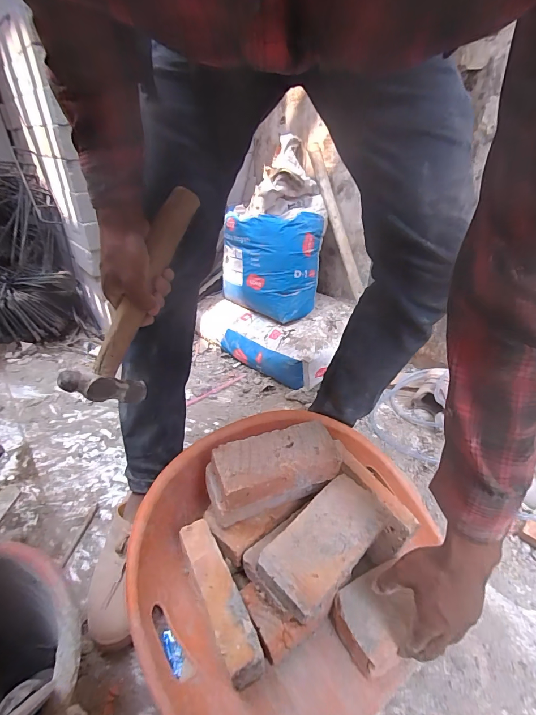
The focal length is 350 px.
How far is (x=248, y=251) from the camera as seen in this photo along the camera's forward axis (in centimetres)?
93.9

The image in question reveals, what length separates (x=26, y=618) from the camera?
0.39 m

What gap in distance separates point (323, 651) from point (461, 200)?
585mm

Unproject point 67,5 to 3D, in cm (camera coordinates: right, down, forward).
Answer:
(-18.8, -33.0, 32.6)

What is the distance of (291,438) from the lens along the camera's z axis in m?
0.54

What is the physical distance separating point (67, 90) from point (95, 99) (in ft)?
0.08

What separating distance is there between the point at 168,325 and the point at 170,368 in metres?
0.07

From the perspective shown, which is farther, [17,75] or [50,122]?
[17,75]

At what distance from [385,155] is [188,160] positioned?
264 mm

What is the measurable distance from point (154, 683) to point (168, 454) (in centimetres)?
27.7

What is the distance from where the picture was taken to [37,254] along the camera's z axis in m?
1.16

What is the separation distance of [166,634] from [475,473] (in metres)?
0.42

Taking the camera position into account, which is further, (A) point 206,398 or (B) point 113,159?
(A) point 206,398

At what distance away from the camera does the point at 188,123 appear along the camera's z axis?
1.540ft

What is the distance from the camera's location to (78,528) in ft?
2.01

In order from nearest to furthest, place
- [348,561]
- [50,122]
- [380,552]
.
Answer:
[348,561] → [380,552] → [50,122]

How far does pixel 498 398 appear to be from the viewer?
0.27 m

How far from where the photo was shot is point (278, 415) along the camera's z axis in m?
0.64

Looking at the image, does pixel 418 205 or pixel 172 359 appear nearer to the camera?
pixel 418 205

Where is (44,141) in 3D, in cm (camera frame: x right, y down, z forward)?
(-66.2, -63.8, 103.2)

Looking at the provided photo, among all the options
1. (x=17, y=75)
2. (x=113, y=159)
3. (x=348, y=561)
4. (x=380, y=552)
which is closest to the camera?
(x=113, y=159)

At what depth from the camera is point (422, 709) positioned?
422 millimetres

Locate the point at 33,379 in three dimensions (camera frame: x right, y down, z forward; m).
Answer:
(-0.679, 0.065, 1.013)
